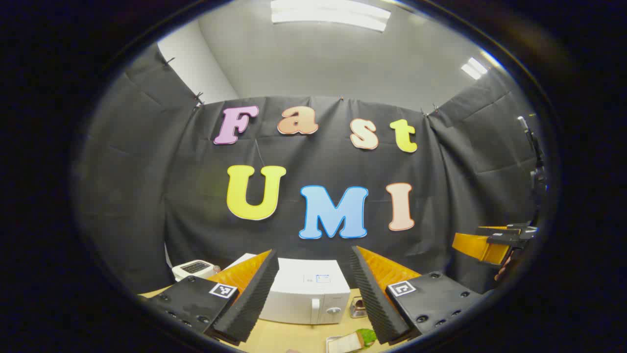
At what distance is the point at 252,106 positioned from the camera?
97.6 cm

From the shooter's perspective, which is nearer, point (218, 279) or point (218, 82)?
point (218, 279)

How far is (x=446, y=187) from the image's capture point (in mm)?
766

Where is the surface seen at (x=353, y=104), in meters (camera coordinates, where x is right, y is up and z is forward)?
(0.306, 0.631, 1.020)

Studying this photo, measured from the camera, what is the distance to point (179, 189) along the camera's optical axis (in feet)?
2.446

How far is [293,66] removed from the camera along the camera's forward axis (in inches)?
67.58

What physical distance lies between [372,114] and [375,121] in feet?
0.266

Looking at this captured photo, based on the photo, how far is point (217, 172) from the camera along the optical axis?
2.663ft

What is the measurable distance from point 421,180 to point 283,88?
2.495 m

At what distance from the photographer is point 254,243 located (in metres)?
0.723

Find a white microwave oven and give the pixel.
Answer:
(308, 298)

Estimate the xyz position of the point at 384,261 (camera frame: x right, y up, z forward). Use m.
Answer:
(0.062, -0.081, 0.108)

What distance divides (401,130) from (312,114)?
0.657 m

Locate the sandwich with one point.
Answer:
[353, 340]

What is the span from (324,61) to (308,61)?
228 mm

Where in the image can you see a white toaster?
(195, 268)

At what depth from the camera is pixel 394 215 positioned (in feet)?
2.539

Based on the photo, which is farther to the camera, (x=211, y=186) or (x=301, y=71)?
(x=301, y=71)

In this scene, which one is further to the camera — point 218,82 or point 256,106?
point 218,82

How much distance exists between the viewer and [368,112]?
1.005m
